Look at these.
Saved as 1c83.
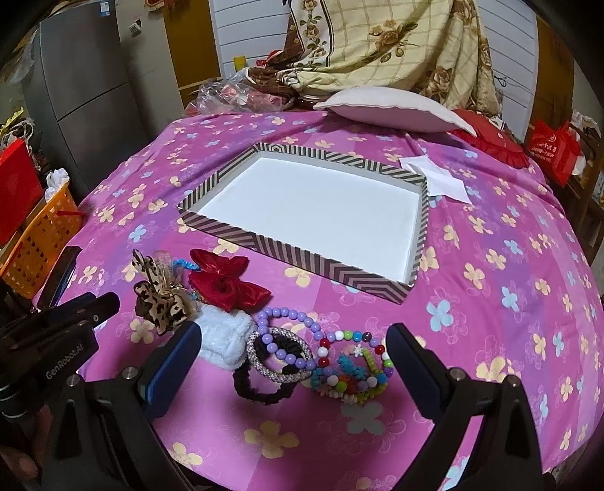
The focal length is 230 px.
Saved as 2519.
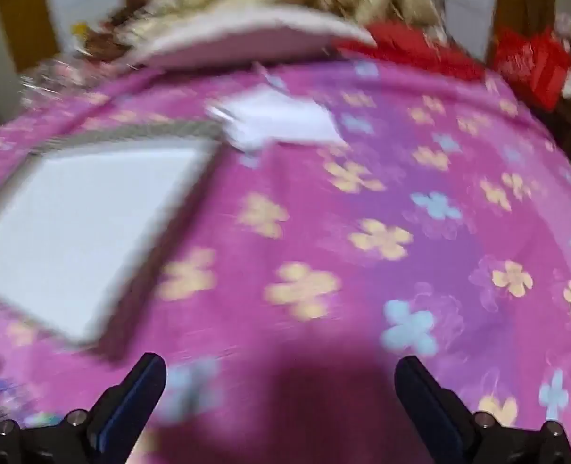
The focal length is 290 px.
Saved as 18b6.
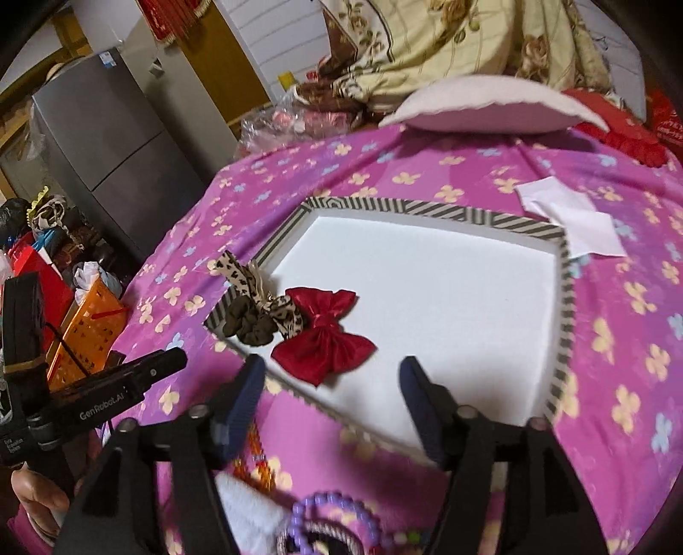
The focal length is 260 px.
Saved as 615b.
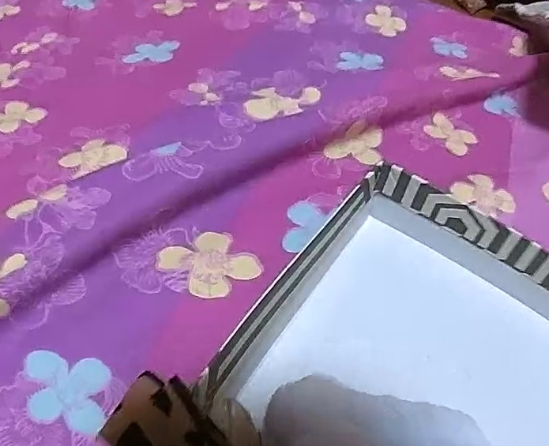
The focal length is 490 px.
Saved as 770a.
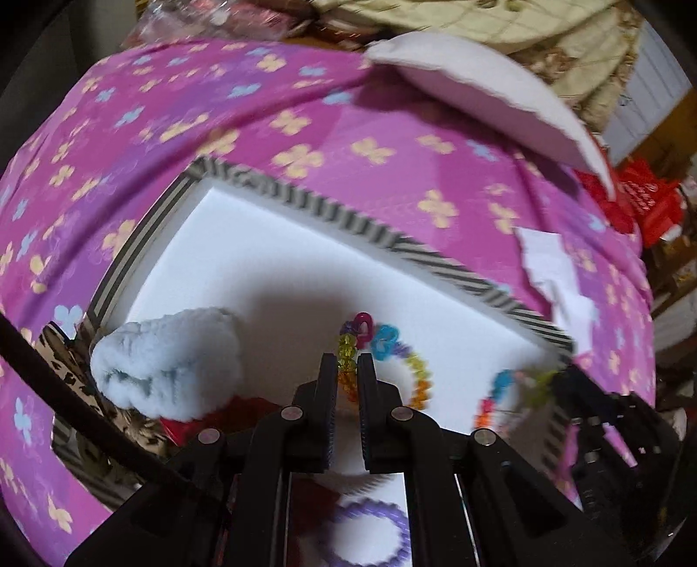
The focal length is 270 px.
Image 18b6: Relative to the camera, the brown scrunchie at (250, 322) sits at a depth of twenty-seven centimetres.
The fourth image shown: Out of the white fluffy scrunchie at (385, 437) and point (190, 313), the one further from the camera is point (190, 313).
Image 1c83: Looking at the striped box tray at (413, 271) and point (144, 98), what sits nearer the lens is the striped box tray at (413, 271).
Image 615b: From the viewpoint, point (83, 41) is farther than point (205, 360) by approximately seventeen centimetres.
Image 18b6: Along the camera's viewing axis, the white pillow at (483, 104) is twenty-seven centimetres out.
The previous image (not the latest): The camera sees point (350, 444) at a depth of eleven centimetres.
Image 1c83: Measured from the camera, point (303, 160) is forty-one centimetres away.
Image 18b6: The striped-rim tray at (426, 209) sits twenty-six centimetres from the camera.
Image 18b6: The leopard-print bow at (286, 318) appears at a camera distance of twenty-five centimetres.
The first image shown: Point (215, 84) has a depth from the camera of seventy-four centimetres.
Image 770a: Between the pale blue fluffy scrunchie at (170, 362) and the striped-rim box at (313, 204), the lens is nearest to the pale blue fluffy scrunchie.
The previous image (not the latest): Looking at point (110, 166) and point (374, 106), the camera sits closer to point (110, 166).
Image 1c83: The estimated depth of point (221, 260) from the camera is twenty-six centimetres.
